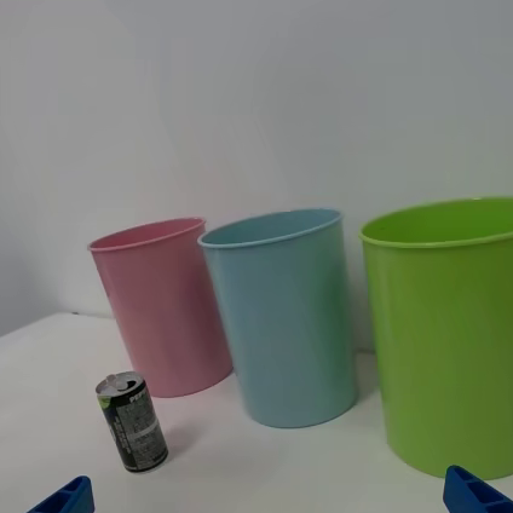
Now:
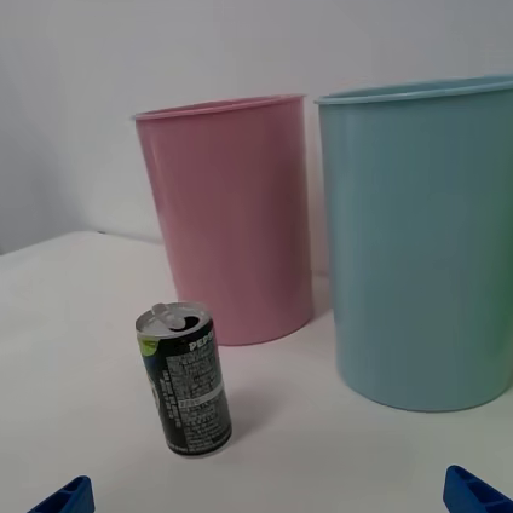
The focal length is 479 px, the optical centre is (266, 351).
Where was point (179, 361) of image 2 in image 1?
[124, 409]
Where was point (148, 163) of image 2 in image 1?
[102, 277]
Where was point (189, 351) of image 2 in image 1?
[130, 402]
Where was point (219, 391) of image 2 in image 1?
[154, 427]
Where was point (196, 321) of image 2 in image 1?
[134, 383]
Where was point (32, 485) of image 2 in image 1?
[34, 502]
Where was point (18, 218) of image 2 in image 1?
[2, 304]
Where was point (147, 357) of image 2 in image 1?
[104, 409]
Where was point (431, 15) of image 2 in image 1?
[284, 165]
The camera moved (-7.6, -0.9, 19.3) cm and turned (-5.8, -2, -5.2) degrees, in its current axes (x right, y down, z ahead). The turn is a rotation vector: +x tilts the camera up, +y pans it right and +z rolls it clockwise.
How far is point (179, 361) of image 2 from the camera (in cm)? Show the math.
Same point in image 1: (124, 409)
Lens distortion: small
Without the rotation = (124, 409) rotated by (5.8, 2, 5.2) degrees = (140, 348)
Shift in x = 140 − 179 = -39 px
Pixels from centre = 140 − 266 = -126 px
Depth = (focal length × move right − pixels from centre × move ahead) / shift = (479 × (-7.6) − (-126) × 19.3) / (-39) = (-3640.4 − (-2431.8)) / (-39) = -1208.6 / (-39) = 31.0 cm
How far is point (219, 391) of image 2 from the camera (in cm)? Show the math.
Same point in image 1: (154, 427)
Lens distortion: small
Without the rotation = (154, 427) rotated by (5.8, 2, 5.2) degrees = (168, 368)
Shift in x = 168 − 219 = -51 px
Pixels from centre = 168 − 266 = -98 px
Depth = (focal length × move right − pixels from centre × move ahead) / shift = (479 × (-7.6) − (-98) × 19.3) / (-51) = (-3640.4 − (-1891.4)) / (-51) = -1749 / (-51) = 34.3 cm
